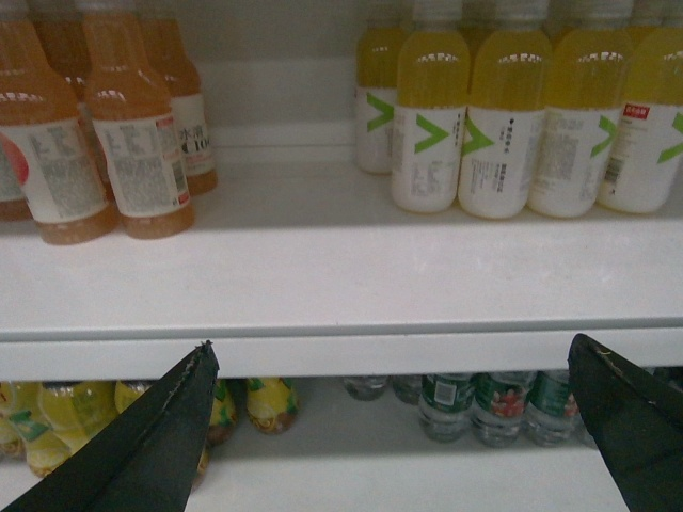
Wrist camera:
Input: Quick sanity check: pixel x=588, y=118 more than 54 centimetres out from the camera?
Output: no
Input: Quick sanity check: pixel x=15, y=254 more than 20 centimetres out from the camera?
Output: yes
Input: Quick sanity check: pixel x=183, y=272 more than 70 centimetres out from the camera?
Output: no
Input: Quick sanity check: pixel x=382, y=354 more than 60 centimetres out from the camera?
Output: no
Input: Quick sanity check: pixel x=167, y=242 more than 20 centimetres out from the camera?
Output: yes
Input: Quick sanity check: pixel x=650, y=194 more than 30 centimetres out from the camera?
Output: yes
